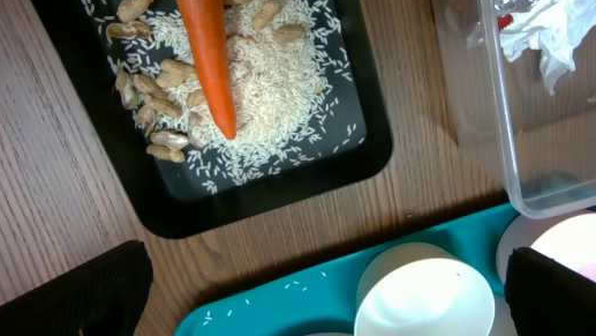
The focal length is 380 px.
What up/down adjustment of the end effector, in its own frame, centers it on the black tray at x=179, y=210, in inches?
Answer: 4.4 down
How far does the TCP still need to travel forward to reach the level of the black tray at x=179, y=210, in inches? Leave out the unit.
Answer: 6.4
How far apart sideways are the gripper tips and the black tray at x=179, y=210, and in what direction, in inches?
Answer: 4.6 left
